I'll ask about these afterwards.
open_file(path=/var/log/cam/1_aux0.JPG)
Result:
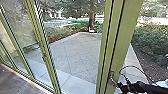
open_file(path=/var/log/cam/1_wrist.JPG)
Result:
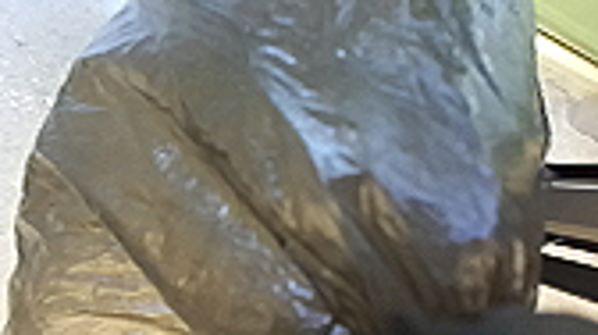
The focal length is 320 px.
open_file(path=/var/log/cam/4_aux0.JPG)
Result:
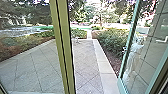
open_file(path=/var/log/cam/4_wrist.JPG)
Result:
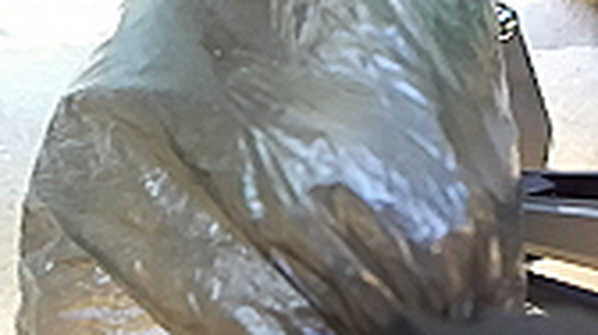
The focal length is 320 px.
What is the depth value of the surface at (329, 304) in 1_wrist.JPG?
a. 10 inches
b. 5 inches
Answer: b
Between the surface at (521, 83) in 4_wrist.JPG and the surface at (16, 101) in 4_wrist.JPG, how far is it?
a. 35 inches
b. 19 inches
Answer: a
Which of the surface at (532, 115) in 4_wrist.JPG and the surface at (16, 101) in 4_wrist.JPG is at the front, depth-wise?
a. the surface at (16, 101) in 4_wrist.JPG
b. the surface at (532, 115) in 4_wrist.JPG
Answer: b
